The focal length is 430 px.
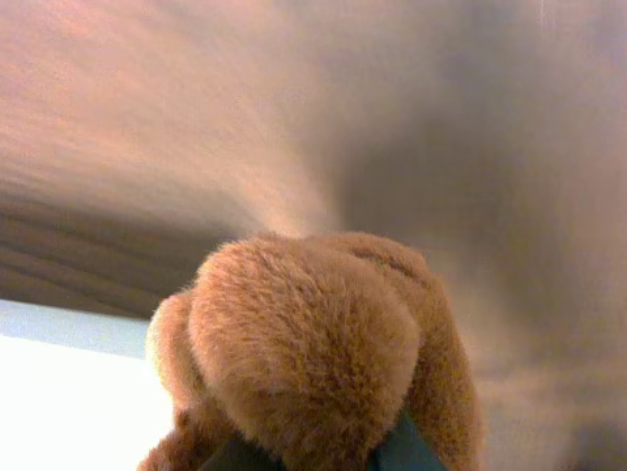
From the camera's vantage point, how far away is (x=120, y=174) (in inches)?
10.60

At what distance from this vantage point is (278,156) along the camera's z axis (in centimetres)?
27.6

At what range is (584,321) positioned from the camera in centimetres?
27.1

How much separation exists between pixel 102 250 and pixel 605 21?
0.384m

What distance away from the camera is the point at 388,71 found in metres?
0.288

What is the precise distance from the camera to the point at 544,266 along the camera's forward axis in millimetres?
275

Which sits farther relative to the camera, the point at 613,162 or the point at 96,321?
the point at 613,162

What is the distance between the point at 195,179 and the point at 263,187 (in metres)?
0.043

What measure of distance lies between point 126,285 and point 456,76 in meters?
0.257

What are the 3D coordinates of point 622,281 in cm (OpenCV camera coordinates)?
(20.6, 3.1, 27.6)

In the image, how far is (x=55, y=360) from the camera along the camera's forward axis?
0.249 meters

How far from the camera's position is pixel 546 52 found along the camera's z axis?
0.297 meters

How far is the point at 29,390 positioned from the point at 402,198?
0.252 meters

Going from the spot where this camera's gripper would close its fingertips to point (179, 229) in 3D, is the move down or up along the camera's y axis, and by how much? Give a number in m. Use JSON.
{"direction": "up", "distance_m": 0.038}

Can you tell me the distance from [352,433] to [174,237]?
22.5cm

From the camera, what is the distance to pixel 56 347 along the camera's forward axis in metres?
0.251

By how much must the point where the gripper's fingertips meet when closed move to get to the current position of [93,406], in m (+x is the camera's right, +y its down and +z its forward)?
(-0.129, 0.064, 0.151)

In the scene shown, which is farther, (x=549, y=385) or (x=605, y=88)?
(x=605, y=88)

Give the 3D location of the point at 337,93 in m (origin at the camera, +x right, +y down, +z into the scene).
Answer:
(0.016, -0.095, 0.284)

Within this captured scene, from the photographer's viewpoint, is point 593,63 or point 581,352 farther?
point 593,63

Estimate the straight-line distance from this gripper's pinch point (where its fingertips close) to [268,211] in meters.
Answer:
0.185

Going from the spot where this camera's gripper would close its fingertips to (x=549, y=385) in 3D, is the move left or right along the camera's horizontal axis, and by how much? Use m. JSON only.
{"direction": "right", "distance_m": 0.148}

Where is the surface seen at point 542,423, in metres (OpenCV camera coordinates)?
(0.144, 0.118, 0.261)

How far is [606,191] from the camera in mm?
285

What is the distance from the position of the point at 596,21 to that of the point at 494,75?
0.093 m
